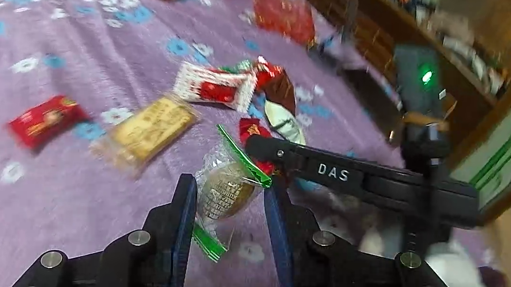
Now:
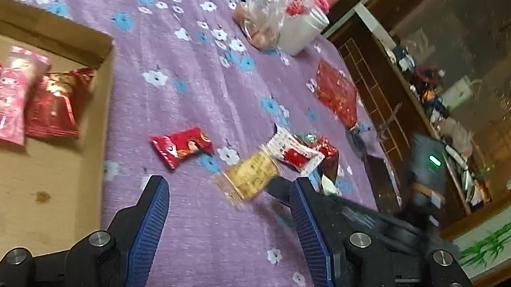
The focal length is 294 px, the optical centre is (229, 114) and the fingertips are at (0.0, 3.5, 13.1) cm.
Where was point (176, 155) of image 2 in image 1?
[32, 132]
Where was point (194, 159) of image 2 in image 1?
[66, 132]
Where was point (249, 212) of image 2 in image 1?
[150, 177]
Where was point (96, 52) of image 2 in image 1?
out of view
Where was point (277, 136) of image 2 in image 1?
[181, 74]
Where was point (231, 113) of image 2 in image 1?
[122, 69]
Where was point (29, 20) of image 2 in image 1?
out of view
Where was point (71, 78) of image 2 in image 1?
out of view
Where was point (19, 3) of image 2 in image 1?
out of view
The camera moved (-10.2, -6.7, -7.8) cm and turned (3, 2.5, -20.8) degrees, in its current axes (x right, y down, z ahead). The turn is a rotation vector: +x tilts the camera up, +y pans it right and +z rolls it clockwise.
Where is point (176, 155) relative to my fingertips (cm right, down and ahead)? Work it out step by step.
Match in image 1: (32, 132)
Lens distortion: too large to triangulate
Depth ~ 25.2 cm
Right of the camera = (x - centre x) * depth / focal length = (176 - 229) * 25.2 / 294 = -4.5 cm
Down from the camera = (y - centre y) * depth / focal length = (155 - 114) * 25.2 / 294 = 3.5 cm
Offset = (right, down, depth) - fingertips = (-4.5, 3.5, 25.2) - (0.0, 3.5, 13.1) = (-4.5, 0.0, 12.1) cm
If I closed now, would that point be between the fingertips? no
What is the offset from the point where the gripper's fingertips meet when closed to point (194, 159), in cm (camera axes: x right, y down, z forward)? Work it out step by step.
Match in image 1: (66, 132)
Lens distortion: too large to triangulate
Depth ~ 27.9 cm
Right of the camera = (x - centre x) * depth / focal length = (194 - 229) * 27.9 / 294 = -3.3 cm
Down from the camera = (y - centre y) * depth / focal length = (159 - 114) * 27.9 / 294 = 4.3 cm
Offset = (right, down, depth) - fingertips = (-3.3, 4.3, 27.9) - (0.0, 3.5, 13.1) = (-3.3, 0.8, 14.8) cm
If I closed now, would that point be between the fingertips? no
